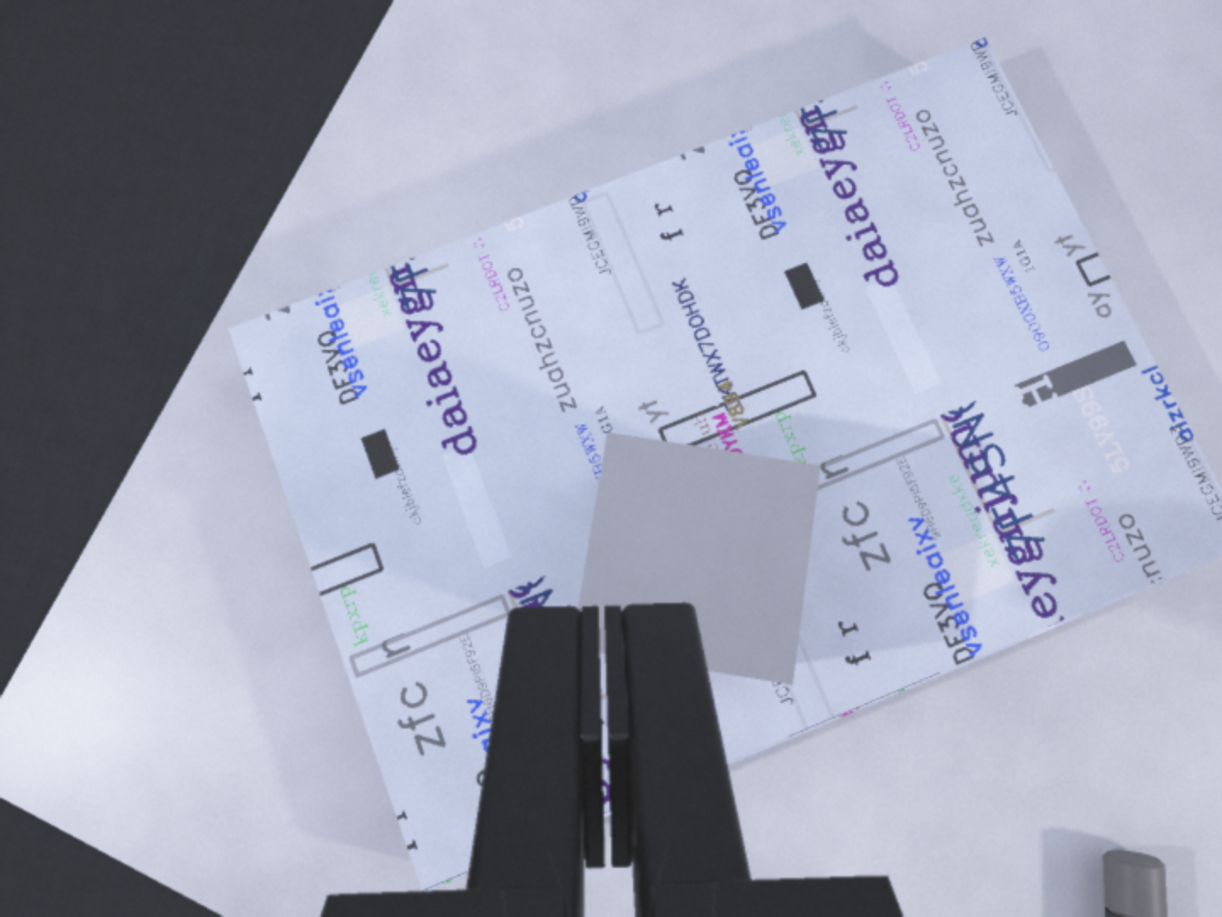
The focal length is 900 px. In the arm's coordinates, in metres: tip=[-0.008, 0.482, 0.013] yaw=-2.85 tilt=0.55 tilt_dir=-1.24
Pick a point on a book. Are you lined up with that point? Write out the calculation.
Book: at (752, 328)
Spot straight below the gripper: (609, 646)
Gap right in the image: about 0.041 m
Gap up in the image: about 0.082 m
Image right, in the arm's axes = (cos(yaw), sin(yaw)) = (cos(-2.85), sin(-2.85)) = (-0.958, -0.287)
Image up, in the arm's axes = (-sin(yaw), cos(yaw)) = (0.287, -0.958)
Move = gap right * image right + gap up * image up = 0.041 * (-0.958, -0.287) + 0.082 * (0.287, -0.958) = (-0.016, -0.090) m
New position = tip + move = (-0.008, 0.482) + (-0.016, -0.090) = (-0.024, 0.392) m
Distance to move = sqrt((-0.016)^2 + (-0.090)^2) = 0.091 m
Lined up (within 0.02 m)? 0.091 >= 0.02, so no
